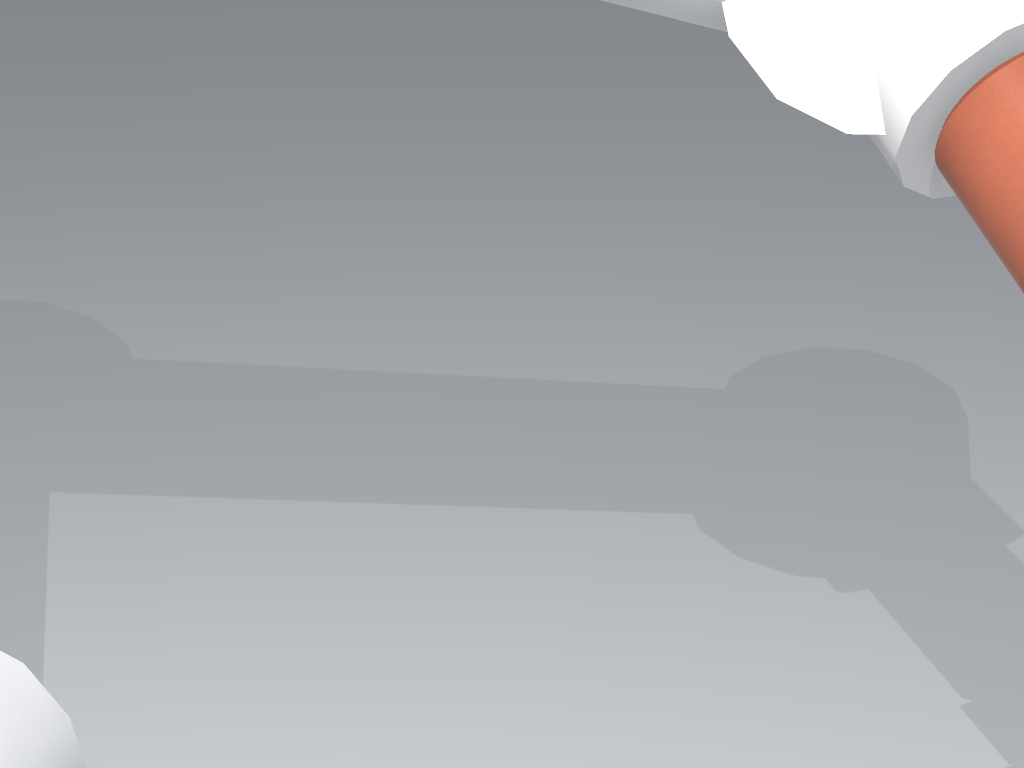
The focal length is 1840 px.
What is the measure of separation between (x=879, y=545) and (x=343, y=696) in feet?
1.156

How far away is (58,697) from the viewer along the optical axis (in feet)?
2.966

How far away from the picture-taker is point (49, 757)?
1.876ft

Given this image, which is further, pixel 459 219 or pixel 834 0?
pixel 459 219

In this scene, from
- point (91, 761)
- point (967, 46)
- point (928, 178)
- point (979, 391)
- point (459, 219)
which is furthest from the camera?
point (459, 219)

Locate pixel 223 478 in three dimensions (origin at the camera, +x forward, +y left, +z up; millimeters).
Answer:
(1198, 188, -61)

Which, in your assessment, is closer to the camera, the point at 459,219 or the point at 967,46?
the point at 967,46

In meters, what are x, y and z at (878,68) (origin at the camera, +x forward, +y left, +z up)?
(0.523, -0.104, 0.090)

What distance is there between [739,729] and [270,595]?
288 millimetres

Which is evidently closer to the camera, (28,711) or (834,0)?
(834,0)

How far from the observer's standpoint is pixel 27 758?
561 mm

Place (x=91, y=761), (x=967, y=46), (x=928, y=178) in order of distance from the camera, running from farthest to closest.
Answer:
(x=91, y=761) → (x=928, y=178) → (x=967, y=46)

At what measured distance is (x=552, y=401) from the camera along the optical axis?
1348 mm

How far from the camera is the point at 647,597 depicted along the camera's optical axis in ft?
3.322

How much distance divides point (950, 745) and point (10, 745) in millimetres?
463

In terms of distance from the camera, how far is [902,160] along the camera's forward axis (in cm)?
53.1

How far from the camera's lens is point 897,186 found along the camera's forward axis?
2.097 meters

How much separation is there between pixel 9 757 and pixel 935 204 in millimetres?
1600

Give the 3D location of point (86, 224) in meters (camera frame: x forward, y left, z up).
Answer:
(1.939, 0.448, 0.168)

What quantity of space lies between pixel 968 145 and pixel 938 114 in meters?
0.014

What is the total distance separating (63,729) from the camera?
0.582 metres

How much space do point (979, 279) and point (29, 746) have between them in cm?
127.5

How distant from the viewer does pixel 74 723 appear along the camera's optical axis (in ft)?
2.881
